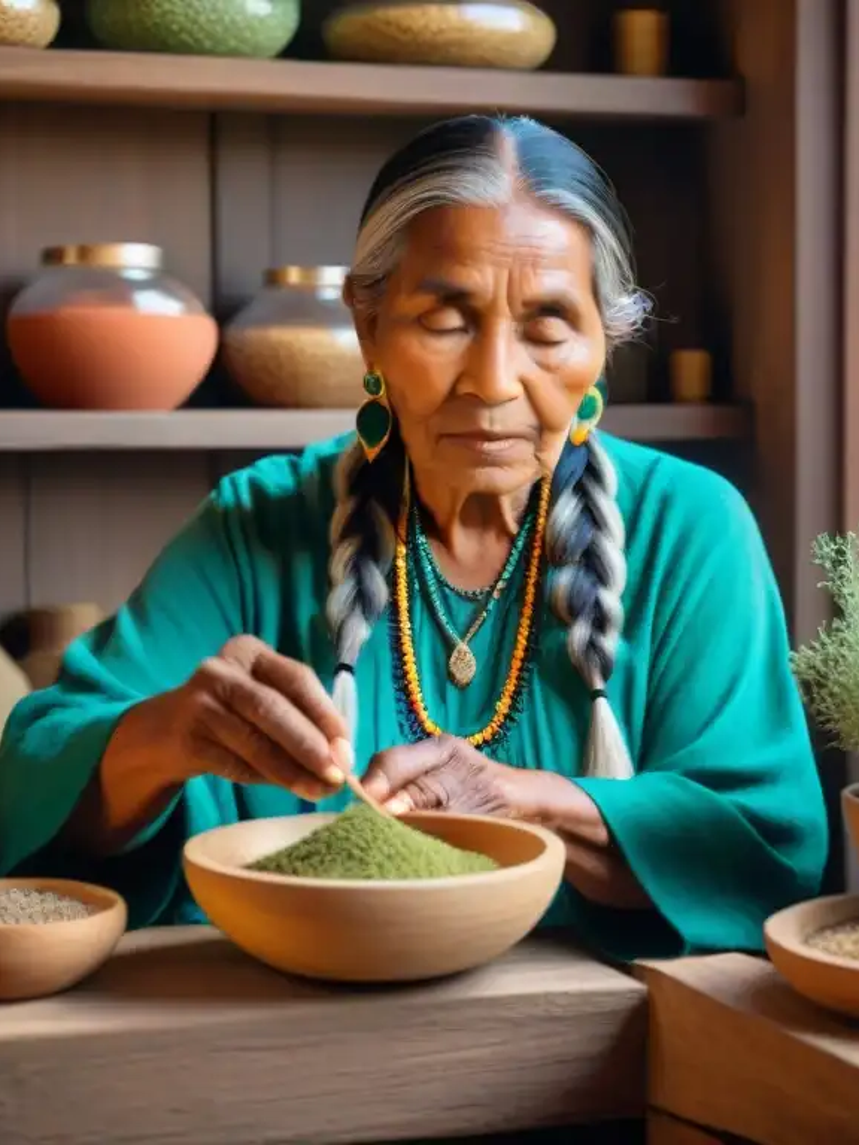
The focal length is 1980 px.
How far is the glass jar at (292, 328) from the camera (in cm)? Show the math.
Edge pixels: (220, 351), (361, 351)
Real size: about 18.6 cm
Size in pixels = 361 - 220 = 141 px
Distance = focal length * real size / size in pixels = 1980 * 18.6 / 141 = 261.2 cm
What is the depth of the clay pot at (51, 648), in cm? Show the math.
Edge pixels: (96, 604), (31, 688)
Real size: about 14.4 cm
Size in pixels = sqrt((96 - 31)^2 + (688 - 604)^2) = 106 px
Distance = focal length * real size / size in pixels = 1980 * 14.4 / 106 = 269.0 cm
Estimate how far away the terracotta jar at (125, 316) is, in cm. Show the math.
Edge pixels: (5, 329), (218, 329)
Real size: about 27.6 cm
Size in pixels = 218 - 5 = 213 px
Distance = focal length * real size / size in pixels = 1980 * 27.6 / 213 = 256.6 cm
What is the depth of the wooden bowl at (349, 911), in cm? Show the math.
Edge pixels: (186, 880), (563, 880)
Real size: about 25.9 cm
Size in pixels = 563 - 186 = 377 px
Distance = focal length * real size / size in pixels = 1980 * 25.9 / 377 = 136.0 cm
